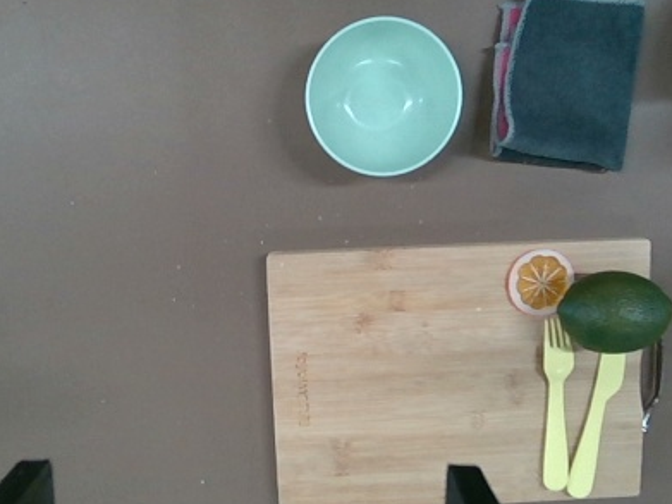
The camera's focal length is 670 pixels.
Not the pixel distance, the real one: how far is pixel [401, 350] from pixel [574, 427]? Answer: Just about 17.2 centimeters.
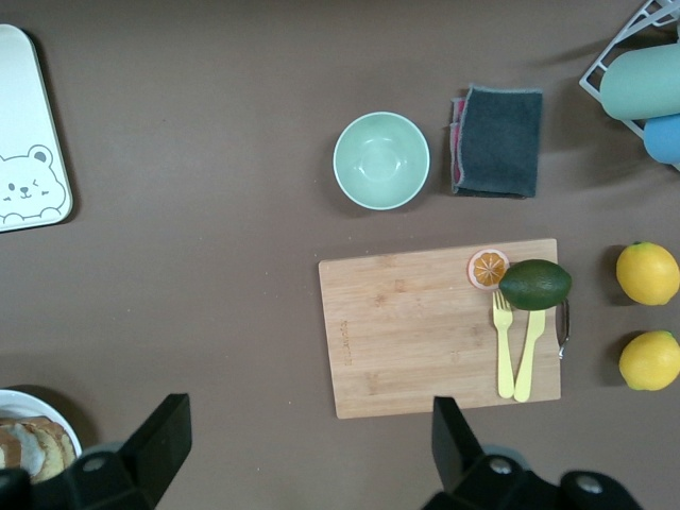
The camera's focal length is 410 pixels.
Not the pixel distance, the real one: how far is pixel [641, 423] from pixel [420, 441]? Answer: Just about 33.0 centimeters.
